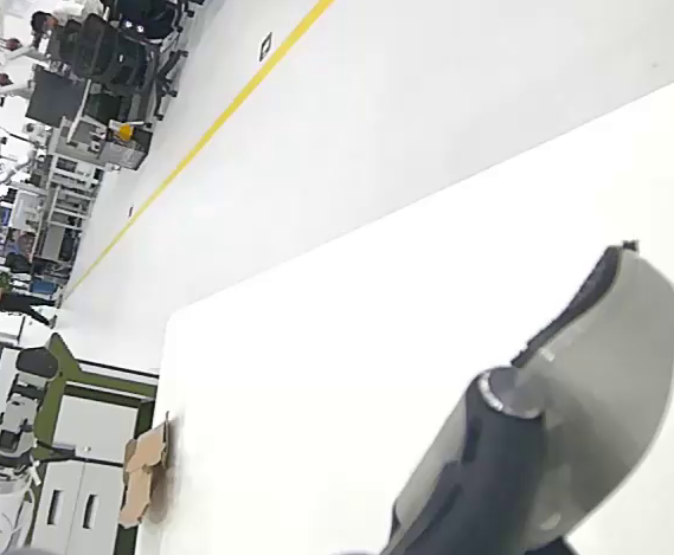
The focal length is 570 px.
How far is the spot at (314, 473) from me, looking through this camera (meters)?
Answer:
0.526 m
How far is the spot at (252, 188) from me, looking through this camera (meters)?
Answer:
2.188 m
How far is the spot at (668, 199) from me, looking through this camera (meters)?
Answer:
0.309 m
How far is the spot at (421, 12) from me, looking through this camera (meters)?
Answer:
1.546 m
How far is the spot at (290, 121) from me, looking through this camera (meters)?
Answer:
2.040 m
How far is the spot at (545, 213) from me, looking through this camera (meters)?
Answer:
0.373 m
